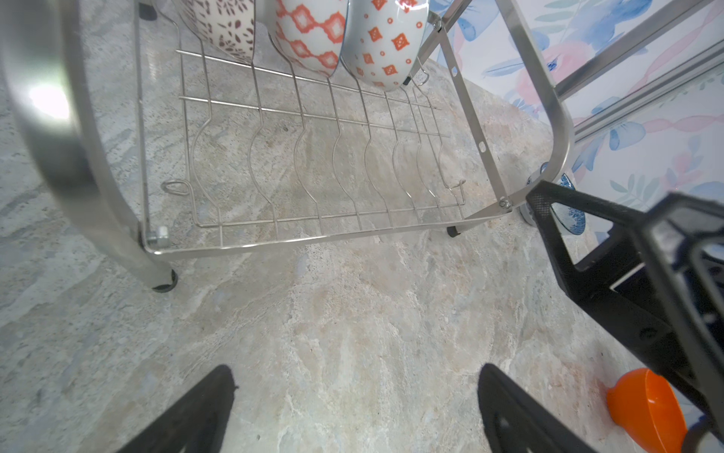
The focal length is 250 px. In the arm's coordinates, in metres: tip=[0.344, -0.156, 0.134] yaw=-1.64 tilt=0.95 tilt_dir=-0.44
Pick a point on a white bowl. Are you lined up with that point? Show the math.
White bowl: at (385, 30)
Going straight down, the gripper lands at: (280, 363)
Gap right in the image ≈ 0.031 m
Gap up in the image ≈ 0.220 m
Image right, in the arm's axes = (cos(yaw), sin(yaw)) = (cos(-1.64), sin(-1.64)) = (-0.069, -0.998)
Image up, in the arm's axes = (-sin(yaw), cos(yaw)) = (0.998, -0.069)
Move = gap right · image right + gap up · image up = 0.031 · (-0.069, -0.998) + 0.220 · (0.998, -0.069) = (0.217, -0.046) m
Goal = tip + move = (0.344, -0.156) + (0.217, -0.046) = (0.561, -0.202) m
Length of the move = √(0.217² + (-0.046)²) = 0.222 m
Lined up (within 0.02 m)? 0.222 ≥ 0.02, so no
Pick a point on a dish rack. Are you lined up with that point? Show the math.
Dish rack: at (59, 129)
Going straight down, the gripper lands at: (280, 363)
Gap right in the image ≈ -0.093 m
Gap up in the image ≈ 0.060 m
Image right, in the arm's axes = (cos(yaw), sin(yaw)) = (cos(-1.64), sin(-1.64)) = (-0.069, -0.998)
Image up, in the arm's axes = (-sin(yaw), cos(yaw)) = (0.998, -0.069)
Move = gap right · image right + gap up · image up = -0.093 · (-0.069, -0.998) + 0.060 · (0.998, -0.069) = (0.066, 0.089) m
Goal = tip + move = (0.344, -0.156) + (0.066, 0.089) = (0.410, -0.067) m
Length of the move = √(0.066² + 0.089²) = 0.111 m
Lined up (within 0.02 m)? 0.111 ≥ 0.02, so no
